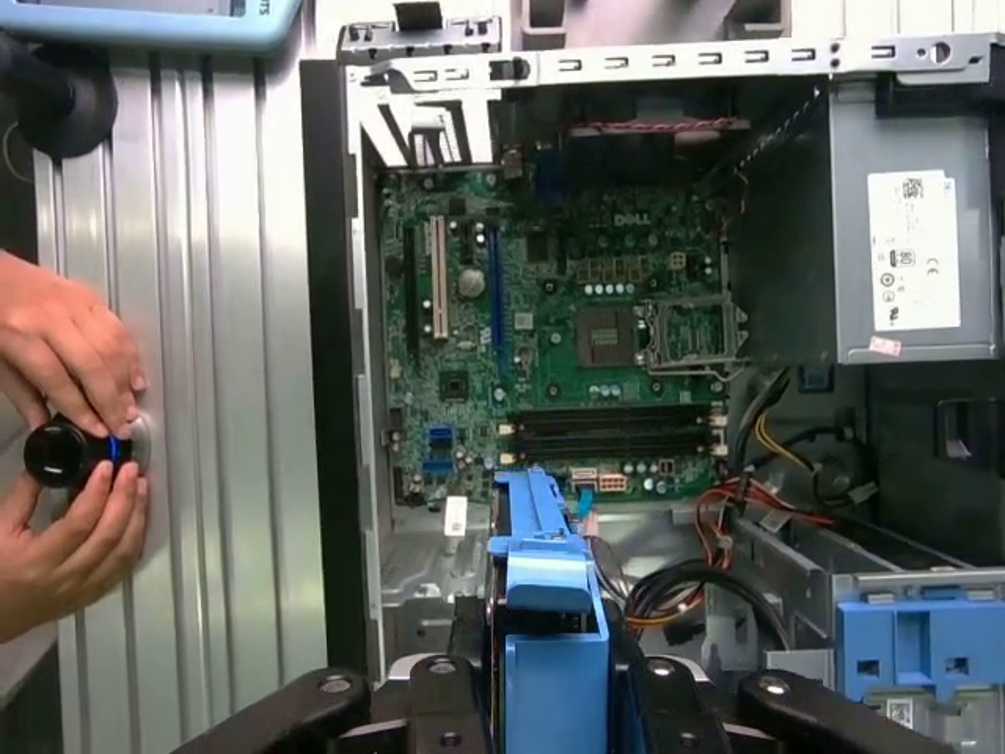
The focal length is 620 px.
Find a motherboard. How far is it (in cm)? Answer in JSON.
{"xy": [562, 333], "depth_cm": 44.8}
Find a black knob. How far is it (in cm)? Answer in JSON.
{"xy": [65, 454], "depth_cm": 42.6}
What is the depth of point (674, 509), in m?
0.457
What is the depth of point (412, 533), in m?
0.456
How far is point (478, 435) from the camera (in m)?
0.451
